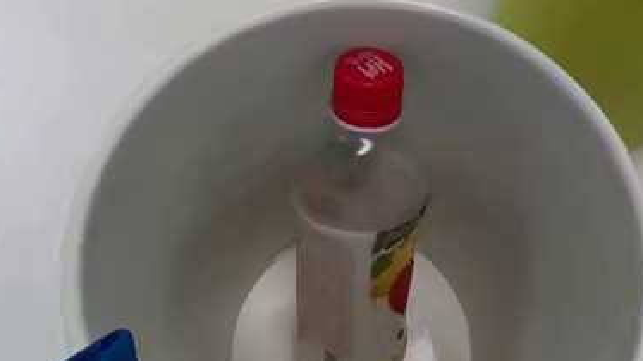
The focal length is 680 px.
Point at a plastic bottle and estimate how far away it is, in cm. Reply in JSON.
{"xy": [360, 217], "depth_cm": 31.4}
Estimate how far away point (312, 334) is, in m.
0.368
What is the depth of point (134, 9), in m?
0.530
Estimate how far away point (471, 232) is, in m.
0.381
